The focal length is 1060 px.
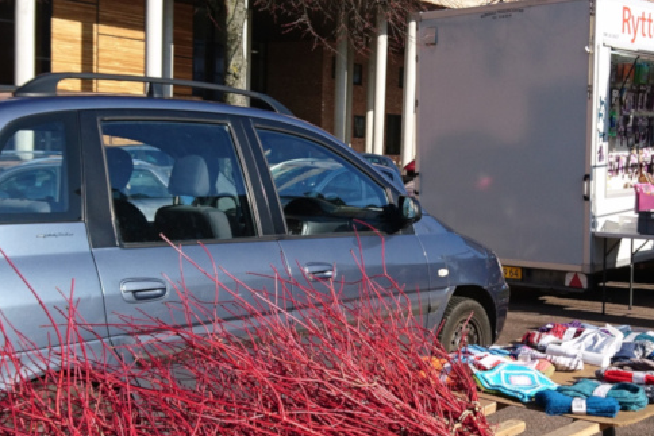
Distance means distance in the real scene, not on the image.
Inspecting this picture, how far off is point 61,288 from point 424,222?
2620 mm

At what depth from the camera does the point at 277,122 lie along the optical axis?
18.4 feet

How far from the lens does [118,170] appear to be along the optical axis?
15.6ft

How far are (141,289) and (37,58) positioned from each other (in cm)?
2272

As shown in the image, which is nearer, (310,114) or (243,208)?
(243,208)

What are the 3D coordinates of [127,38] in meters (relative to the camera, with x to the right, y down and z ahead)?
(-5.02, -4.51, 27.64)

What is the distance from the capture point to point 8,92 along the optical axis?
16.2 ft

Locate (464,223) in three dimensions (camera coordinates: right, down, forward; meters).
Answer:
(1.55, 0.06, 11.91)

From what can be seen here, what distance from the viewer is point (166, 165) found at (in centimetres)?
497

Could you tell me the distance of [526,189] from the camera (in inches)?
447

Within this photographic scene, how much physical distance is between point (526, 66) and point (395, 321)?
8313mm

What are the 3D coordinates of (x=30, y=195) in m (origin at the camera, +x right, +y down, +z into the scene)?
(-1.21, -0.09, 4.43)

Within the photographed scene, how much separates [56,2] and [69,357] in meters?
24.1

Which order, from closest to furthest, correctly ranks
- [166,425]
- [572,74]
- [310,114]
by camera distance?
1. [166,425]
2. [572,74]
3. [310,114]

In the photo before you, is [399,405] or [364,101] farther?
[364,101]

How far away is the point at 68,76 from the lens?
487cm

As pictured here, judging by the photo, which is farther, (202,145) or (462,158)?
(462,158)

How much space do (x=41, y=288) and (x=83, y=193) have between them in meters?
0.50

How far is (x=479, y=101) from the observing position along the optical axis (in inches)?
461

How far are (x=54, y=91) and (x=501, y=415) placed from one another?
2.92 metres

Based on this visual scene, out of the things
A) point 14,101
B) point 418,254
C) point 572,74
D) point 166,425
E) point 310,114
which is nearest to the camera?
point 166,425

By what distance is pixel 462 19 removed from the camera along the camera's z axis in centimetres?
1180

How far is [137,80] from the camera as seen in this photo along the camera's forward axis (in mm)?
5274
